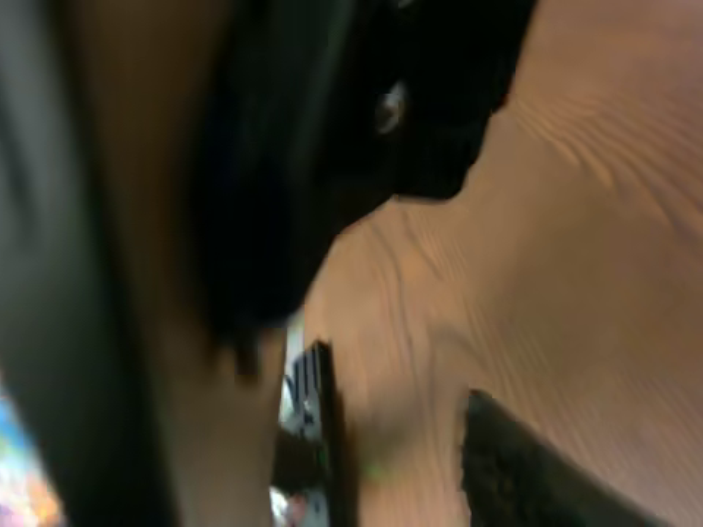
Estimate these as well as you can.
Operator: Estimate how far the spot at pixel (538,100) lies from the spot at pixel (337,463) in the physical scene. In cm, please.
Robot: about 48.7 cm
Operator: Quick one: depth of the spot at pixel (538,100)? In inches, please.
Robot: about 23.2 in
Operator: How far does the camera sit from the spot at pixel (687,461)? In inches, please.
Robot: about 11.0 in
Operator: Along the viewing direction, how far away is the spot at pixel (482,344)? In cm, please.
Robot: about 45.1 cm
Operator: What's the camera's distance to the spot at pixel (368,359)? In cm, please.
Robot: about 58.7 cm
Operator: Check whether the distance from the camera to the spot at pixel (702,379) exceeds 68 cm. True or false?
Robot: false
